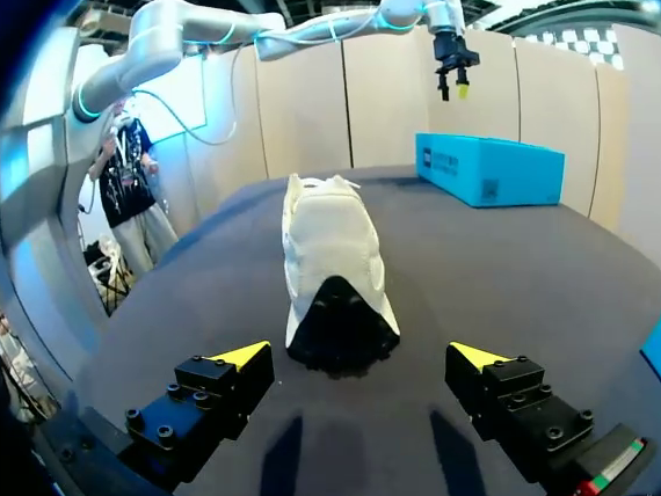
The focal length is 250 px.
Looking at the spot at pixel [466, 155] and the spot at pixel [284, 434], what sits nearer the lens is the spot at pixel [284, 434].
Relative to the camera, the spot at pixel [401, 147] sits at a depth of 1.65 m.
In this image, the depth of the spot at pixel [248, 68] is roughly 1.51 m.
Looking through the camera, the spot at pixel [189, 94] is about 1.42 m away.
The image puts the spot at pixel [500, 72] at a depth of 1.18 m.
